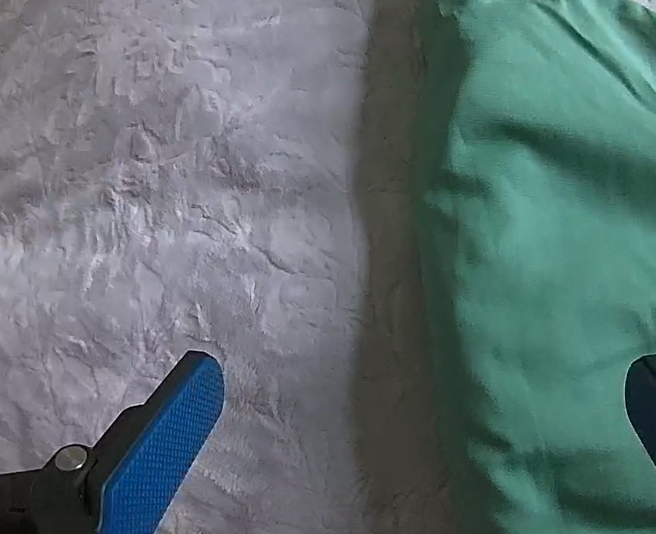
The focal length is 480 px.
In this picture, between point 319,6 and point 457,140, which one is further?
point 319,6

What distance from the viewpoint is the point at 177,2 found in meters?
0.320

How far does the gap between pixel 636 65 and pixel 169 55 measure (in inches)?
11.63

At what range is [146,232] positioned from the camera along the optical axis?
27.5 centimetres

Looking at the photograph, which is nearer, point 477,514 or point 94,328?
point 477,514

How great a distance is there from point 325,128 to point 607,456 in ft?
0.709

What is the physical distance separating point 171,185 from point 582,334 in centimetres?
23.5

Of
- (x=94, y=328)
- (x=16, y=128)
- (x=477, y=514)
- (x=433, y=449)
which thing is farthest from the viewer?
(x=16, y=128)

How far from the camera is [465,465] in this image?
0.572 ft

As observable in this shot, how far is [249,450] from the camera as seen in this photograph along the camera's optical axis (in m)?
0.234

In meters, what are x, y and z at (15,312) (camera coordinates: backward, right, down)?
(-0.287, -0.221, 0.037)

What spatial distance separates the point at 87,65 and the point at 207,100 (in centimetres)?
13.7

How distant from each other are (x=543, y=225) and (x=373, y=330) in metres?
0.095

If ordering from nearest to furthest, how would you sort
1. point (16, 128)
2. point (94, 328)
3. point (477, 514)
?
point (477, 514), point (94, 328), point (16, 128)

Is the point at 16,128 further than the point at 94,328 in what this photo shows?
Yes

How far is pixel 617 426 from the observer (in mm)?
157

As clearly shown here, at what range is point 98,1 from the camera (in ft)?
1.152

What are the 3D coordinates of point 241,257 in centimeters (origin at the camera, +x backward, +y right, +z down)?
(-25.7, -4.7, -0.4)

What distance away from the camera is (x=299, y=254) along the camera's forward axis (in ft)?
0.823

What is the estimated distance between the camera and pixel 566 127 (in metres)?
0.188

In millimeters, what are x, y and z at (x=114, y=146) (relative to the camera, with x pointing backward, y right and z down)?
(-299, -147, -76)

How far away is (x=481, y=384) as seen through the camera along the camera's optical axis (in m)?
0.176

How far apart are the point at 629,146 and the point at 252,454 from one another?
9.20 inches
